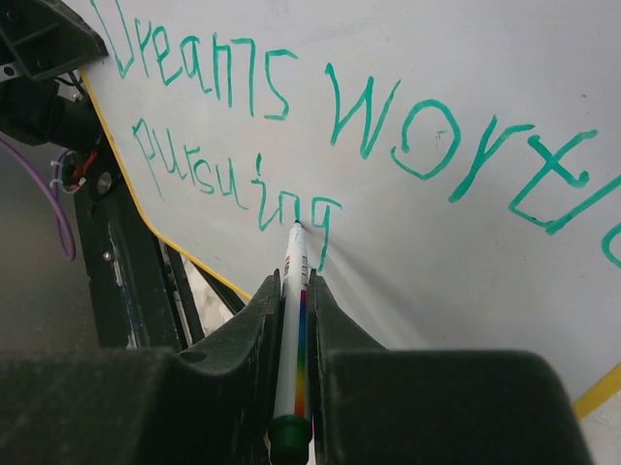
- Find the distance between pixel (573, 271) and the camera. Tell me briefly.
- Roughly 0.123 m.
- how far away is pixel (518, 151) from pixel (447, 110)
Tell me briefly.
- Close to 0.025 m.
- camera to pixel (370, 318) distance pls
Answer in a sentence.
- I'd estimate 0.210 m.
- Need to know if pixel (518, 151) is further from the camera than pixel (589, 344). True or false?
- false
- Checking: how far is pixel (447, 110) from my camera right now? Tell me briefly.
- Roughly 0.120 m from the viewpoint.
